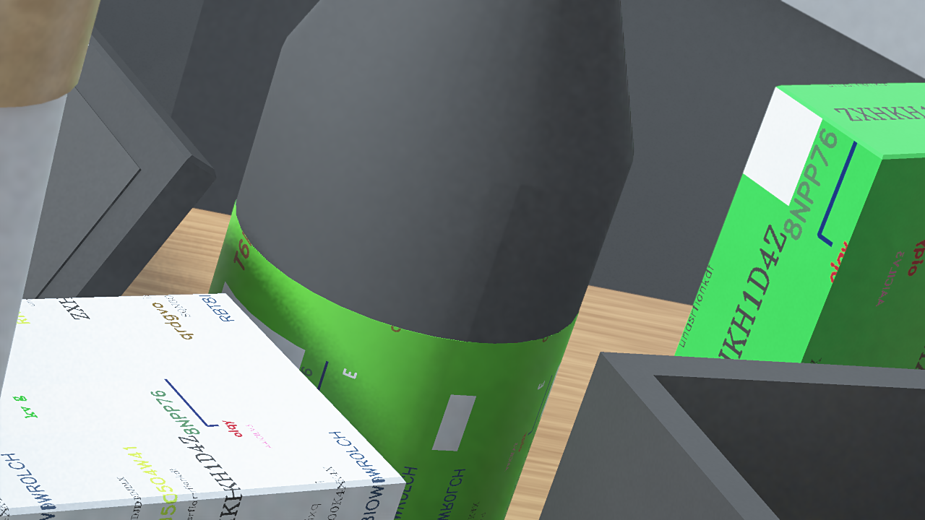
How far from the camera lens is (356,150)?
1.810 ft

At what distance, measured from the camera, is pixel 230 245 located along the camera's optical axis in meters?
0.587

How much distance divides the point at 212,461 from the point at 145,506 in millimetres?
20

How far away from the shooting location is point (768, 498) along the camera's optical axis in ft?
1.836

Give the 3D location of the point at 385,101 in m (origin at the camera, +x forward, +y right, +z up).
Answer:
(0.550, -0.015, 0.031)

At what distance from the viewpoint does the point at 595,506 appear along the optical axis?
530 millimetres

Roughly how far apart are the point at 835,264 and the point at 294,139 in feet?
0.552

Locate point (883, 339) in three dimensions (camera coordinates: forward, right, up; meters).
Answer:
(0.703, 0.105, -0.020)

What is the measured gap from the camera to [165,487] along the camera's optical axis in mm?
453

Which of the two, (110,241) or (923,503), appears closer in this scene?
(110,241)

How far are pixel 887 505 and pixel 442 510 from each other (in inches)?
3.59

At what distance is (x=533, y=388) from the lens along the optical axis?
0.586 m

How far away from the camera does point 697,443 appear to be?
51.0 centimetres

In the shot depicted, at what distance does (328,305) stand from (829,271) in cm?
16.1

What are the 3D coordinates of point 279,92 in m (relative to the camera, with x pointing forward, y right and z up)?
(0.570, -0.037, 0.034)

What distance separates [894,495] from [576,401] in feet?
1.092

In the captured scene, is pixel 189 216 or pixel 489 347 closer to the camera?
pixel 489 347

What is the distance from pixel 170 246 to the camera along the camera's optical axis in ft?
3.003

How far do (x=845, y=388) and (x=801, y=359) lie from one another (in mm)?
132

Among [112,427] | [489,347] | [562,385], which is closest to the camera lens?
[112,427]

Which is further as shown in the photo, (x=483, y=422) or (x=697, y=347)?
(x=697, y=347)

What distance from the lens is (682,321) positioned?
3.232 feet

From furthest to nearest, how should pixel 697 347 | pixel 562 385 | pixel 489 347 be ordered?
1. pixel 562 385
2. pixel 697 347
3. pixel 489 347
